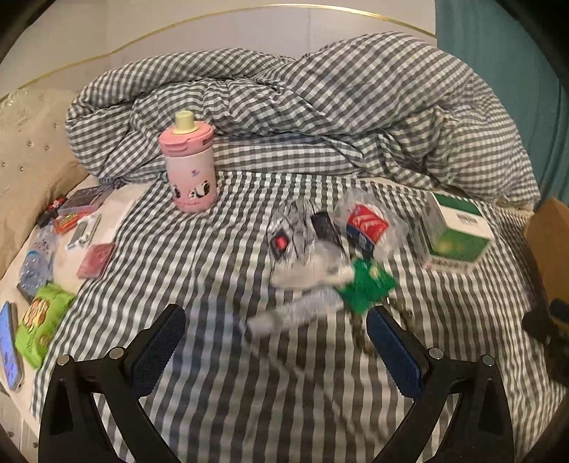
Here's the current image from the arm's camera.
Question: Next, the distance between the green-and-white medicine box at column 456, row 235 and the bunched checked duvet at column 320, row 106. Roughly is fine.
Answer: Around 29cm, point to point.

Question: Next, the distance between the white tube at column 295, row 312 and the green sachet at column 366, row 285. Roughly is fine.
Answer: Around 8cm, point to point.

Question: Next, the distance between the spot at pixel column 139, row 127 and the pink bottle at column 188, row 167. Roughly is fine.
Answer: Around 23cm, point to point.

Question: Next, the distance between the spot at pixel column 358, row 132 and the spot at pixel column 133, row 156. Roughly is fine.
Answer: Around 46cm, point to point.

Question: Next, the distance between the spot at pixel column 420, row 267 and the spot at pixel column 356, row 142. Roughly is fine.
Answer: Around 26cm, point to point.

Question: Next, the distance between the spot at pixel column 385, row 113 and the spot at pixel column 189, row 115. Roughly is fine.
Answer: Around 32cm, point to point.

